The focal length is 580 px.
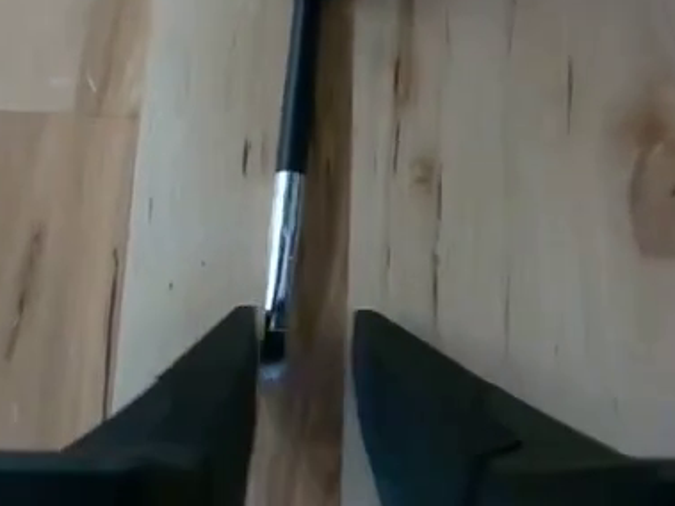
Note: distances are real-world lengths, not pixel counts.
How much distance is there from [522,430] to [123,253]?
78 millimetres

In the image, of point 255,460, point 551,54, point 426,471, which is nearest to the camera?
point 426,471

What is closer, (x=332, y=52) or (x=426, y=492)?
(x=426, y=492)

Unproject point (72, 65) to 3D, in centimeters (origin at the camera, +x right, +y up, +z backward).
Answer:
(-5.6, 4.0, -11.4)

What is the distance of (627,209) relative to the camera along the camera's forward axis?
0.124m

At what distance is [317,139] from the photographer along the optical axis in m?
0.118

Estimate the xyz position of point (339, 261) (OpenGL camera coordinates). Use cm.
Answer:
(0.0, -0.2, -11.5)

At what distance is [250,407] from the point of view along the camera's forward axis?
0.089 meters

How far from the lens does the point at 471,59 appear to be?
0.125m

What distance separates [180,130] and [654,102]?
9.9cm

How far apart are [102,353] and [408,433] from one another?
6.0cm

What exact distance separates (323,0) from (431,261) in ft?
0.197

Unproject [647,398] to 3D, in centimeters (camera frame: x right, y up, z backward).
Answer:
(5.8, -2.8, -11.8)

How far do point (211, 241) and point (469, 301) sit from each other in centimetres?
5.2

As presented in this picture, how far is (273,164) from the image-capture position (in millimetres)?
116

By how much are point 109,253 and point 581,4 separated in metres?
0.113

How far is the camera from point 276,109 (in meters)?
0.118

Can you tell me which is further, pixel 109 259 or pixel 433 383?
pixel 109 259

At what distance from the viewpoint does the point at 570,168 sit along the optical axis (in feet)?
0.407

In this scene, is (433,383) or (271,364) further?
(271,364)

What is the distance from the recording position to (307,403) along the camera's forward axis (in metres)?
0.110

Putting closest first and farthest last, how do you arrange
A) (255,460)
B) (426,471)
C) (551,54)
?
(426,471)
(255,460)
(551,54)

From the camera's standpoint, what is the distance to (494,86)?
125mm
